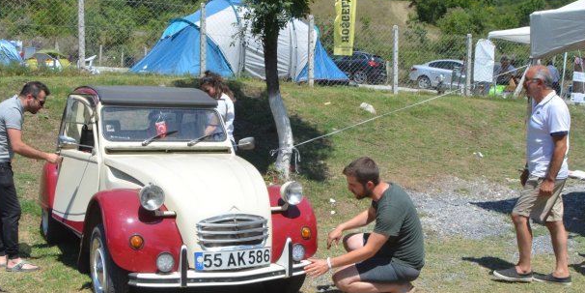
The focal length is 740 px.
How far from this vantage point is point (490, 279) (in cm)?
693

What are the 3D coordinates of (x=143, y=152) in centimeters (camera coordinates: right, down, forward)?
(-135, 5, 659)

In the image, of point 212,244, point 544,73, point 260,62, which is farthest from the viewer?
point 260,62

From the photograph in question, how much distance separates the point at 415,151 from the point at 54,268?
24.8 ft

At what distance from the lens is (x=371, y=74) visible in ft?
64.9

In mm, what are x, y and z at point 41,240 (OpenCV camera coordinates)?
(-2848, 1065, 8241)

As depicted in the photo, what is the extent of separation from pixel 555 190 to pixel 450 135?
7660 mm

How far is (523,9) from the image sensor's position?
193 feet

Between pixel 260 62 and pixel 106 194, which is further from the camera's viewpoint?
pixel 260 62

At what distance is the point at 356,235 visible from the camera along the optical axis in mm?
6188

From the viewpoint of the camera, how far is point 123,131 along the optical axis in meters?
6.65

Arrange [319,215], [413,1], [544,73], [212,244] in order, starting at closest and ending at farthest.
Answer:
1. [212,244]
2. [544,73]
3. [319,215]
4. [413,1]

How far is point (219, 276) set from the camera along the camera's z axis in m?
5.27

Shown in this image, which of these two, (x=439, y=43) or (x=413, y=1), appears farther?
(x=413, y=1)

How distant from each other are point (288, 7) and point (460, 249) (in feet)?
14.1

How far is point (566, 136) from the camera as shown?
21.1ft

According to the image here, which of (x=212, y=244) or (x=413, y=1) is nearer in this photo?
(x=212, y=244)

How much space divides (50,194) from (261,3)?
14.5 ft

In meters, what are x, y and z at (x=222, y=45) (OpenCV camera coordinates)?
(-1.73, -2.47, 18.11)

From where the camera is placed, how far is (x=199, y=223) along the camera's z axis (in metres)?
5.36

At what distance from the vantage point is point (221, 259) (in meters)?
5.33

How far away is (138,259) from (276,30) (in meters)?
6.14

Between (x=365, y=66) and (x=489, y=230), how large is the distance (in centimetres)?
1168
